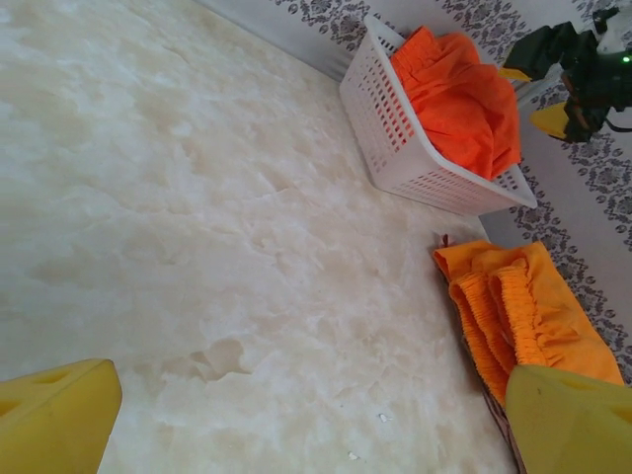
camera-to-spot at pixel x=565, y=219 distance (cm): 69.3
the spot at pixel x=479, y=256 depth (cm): 50.0
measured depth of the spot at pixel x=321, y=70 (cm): 61.0
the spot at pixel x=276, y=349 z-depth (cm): 29.7
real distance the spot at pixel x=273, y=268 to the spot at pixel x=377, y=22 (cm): 40.9
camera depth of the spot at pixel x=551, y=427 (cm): 7.8
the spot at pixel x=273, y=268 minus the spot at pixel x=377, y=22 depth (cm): -20.5
